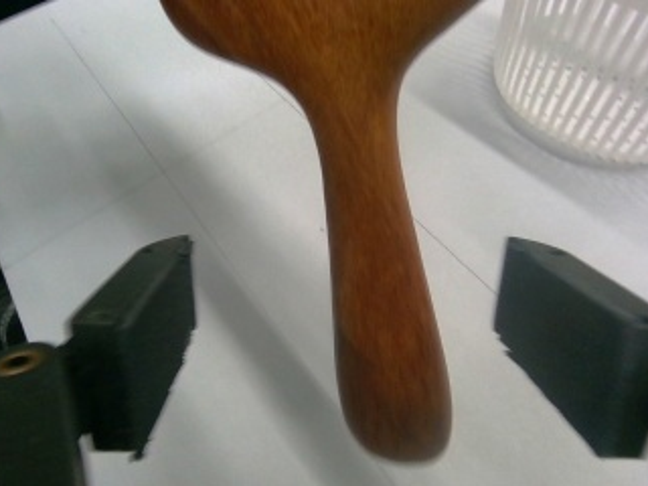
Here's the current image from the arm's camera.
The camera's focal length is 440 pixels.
Input: I'd like to know the distance between the basket at x=626, y=82 and the handle at x=377, y=304. Report lengths in cm. Round it. Digits only.
Output: 17
Input: Tell me if the basket at x=626, y=82 is farther away than the handle at x=377, y=304.
Output: yep
Input: What depth would a depth sensor at the camera report for the point at x=424, y=379 (cm)? Round it. Digits only.
Output: 12
Input: Is the point at x=248, y=225 set back farther from the camera than the point at x=525, y=278?
Output: yep
Input: Give me the depth of the point at x=201, y=75. Report lengths in cm. Round it. Digits only.
Output: 31
